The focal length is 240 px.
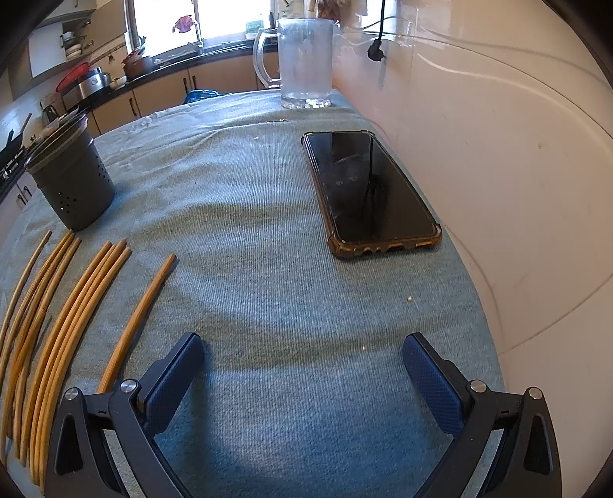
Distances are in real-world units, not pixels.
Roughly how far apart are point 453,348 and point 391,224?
86 mm

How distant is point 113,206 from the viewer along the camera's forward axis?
18.2 centimetres

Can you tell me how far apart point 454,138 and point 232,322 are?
362mm

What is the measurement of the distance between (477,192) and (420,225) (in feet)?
0.629

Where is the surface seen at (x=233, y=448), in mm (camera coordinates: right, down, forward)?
(-33, 88, 75)

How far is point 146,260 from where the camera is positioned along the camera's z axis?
0.459 ft

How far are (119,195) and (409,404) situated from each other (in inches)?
11.86

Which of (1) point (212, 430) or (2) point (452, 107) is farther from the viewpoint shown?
(2) point (452, 107)

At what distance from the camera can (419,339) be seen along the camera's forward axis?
0.313 feet

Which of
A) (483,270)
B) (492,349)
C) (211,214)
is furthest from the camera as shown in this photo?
(483,270)

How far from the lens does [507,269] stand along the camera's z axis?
21.0 cm

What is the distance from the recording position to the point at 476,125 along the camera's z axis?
220 millimetres

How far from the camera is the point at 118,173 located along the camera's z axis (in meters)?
0.224

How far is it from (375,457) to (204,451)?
0.079 metres

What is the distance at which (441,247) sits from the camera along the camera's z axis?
0.148 metres

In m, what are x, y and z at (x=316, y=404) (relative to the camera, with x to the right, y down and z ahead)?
(0.005, 0.069, 0.090)

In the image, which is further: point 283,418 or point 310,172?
point 310,172

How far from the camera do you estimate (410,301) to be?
0.404 feet

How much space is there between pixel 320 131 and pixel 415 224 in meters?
0.146

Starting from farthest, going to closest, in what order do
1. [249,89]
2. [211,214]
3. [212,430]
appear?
[249,89]
[211,214]
[212,430]

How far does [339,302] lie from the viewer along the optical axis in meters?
0.123

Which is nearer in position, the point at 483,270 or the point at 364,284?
the point at 364,284

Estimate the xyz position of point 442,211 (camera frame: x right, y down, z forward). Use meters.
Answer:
(0.221, -0.065, 0.340)
